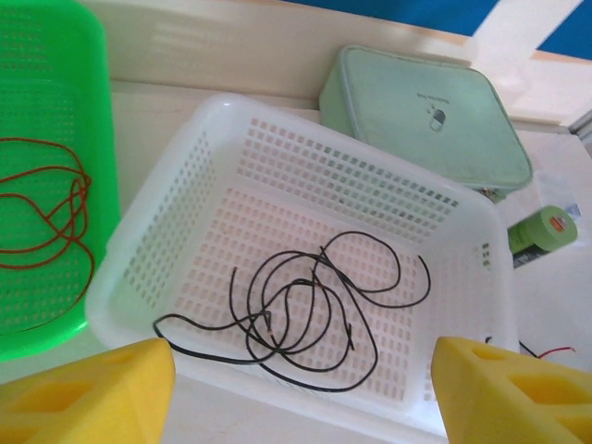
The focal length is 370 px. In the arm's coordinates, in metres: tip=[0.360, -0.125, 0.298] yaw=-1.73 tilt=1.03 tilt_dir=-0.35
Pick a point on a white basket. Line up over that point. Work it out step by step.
White basket: pixel (253, 182)
Spot straight below the gripper: (211, 418)
Offset right in the picture ≈ 0.021 m
Offset up in the picture ≈ 0.248 m
Picture right, in the arm's axes = (cos(yaw), sin(yaw)) = (cos(-1.73), sin(-1.73)) = (-0.159, -0.987)
Picture up, in the arm's axes = (-sin(yaw), cos(yaw)) = (0.987, -0.159)
Move = offset right · picture right + offset up · picture up = 0.021 · (-0.159, -0.987) + 0.248 · (0.987, -0.159) = (0.241, -0.060) m
Goal = tip + move = (0.360, -0.125) + (0.241, -0.060) = (0.601, -0.185) m
Distance to move = √(0.241² + (-0.060)²) = 0.248 m
Lined up before the move (within 0.02 m)? 0.248 ≥ 0.02, so no
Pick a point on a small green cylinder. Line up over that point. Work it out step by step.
Small green cylinder: pixel (548, 230)
Spot straight below the gripper: (211, 418)
Offset right in the picture ≈ 0.343 m
Offset up in the picture ≈ 0.182 m
Picture right, in the arm's axes = (cos(yaw), sin(yaw)) = (cos(-1.73), sin(-1.73)) = (-0.159, -0.987)
Picture up, in the arm's axes = (-sin(yaw), cos(yaw)) = (0.987, -0.159)
Move = offset right · picture right + offset up · picture up = 0.343 · (-0.159, -0.987) + 0.182 · (0.987, -0.159) = (0.125, -0.367) m
Goal = tip + move = (0.360, -0.125) + (0.125, -0.367) = (0.485, -0.492) m
Distance to move = √(0.125² + (-0.367)²) = 0.388 m
Lined up before the move (within 0.02 m)? 0.388 ≥ 0.02, so no
